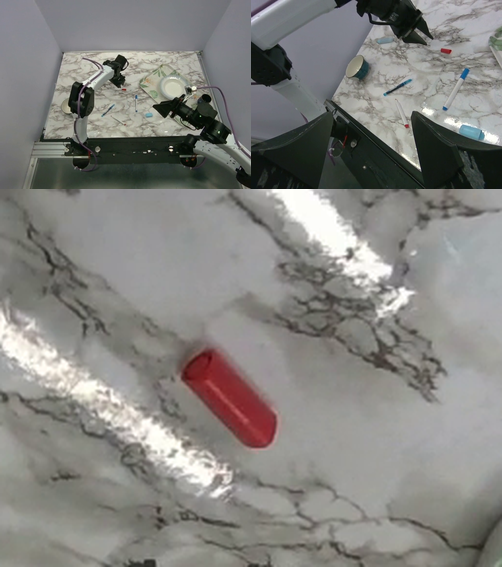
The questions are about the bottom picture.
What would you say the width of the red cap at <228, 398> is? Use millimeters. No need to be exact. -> Probably around 14 mm.
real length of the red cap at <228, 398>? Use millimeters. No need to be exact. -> I'd put the red cap at <228, 398> at 34 mm.
